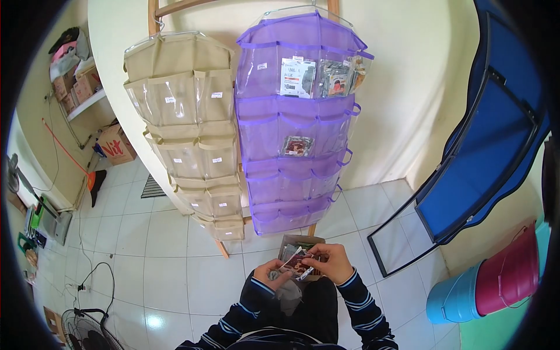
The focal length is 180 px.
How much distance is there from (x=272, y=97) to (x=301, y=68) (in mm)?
102

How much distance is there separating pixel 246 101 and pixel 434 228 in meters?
1.46

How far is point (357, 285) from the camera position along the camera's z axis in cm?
28.2

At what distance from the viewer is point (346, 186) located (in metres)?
0.99

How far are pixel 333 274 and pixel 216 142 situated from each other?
0.38 metres

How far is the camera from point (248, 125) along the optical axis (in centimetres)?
40.1

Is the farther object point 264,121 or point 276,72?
point 264,121

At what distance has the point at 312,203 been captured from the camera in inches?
25.07

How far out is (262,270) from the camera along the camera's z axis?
0.34 meters

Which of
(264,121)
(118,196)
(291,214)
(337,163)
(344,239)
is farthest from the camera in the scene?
(118,196)

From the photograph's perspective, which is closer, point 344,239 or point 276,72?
point 276,72

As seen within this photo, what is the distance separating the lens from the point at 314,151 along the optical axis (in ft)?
1.55

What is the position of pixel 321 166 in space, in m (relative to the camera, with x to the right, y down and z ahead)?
(0.122, -0.046, 0.540)

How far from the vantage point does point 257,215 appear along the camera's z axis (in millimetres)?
610

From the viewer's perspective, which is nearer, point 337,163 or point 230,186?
point 230,186

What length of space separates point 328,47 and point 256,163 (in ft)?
1.15

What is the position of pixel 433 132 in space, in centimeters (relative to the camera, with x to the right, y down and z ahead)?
(90.3, -29.2, 74.9)

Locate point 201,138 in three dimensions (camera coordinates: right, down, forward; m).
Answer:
(-0.182, -0.098, 0.374)

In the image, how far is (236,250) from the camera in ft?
2.65

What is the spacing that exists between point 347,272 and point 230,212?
39.8 centimetres

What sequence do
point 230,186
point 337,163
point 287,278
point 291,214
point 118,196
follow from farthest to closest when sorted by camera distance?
point 118,196
point 291,214
point 337,163
point 230,186
point 287,278

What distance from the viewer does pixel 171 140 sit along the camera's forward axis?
1.197ft

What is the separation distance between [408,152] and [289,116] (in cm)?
87.4
